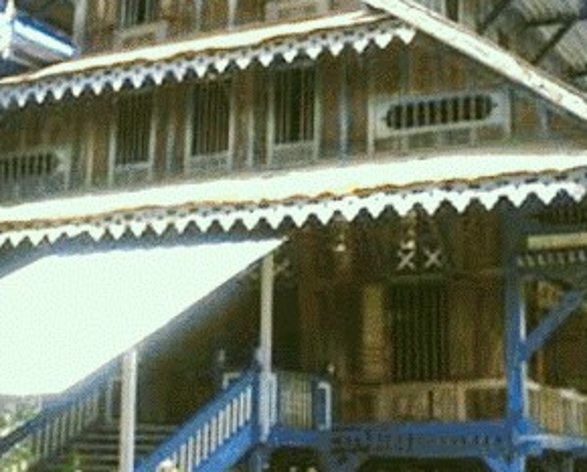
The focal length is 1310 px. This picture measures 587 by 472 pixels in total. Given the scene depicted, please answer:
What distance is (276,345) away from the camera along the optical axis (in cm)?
2037

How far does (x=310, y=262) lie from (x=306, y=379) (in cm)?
214

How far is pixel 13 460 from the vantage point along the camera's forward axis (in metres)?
18.9

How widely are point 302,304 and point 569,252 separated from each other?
4399 mm

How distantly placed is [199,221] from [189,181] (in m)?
3.04

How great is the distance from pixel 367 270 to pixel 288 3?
15.8ft

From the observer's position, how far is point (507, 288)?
58.2 ft

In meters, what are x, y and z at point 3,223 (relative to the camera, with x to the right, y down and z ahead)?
(-4.42, -0.19, 19.86)

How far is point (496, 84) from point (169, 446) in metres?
6.70

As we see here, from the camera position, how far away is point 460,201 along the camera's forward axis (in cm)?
1603

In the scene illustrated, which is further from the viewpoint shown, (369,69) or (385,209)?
(369,69)

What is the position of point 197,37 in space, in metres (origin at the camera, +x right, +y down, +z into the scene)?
(-1.63, -3.36, 21.96)

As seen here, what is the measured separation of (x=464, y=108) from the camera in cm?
1860

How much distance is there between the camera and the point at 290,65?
20.6 m

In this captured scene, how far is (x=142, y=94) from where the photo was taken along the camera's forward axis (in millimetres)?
22092

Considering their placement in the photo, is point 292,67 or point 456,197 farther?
point 292,67

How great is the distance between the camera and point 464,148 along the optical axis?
18.3 metres

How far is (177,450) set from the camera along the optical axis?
16.2 m

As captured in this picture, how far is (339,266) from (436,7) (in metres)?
5.33

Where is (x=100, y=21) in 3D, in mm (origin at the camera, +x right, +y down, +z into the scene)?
(-3480, -3861, 23331)
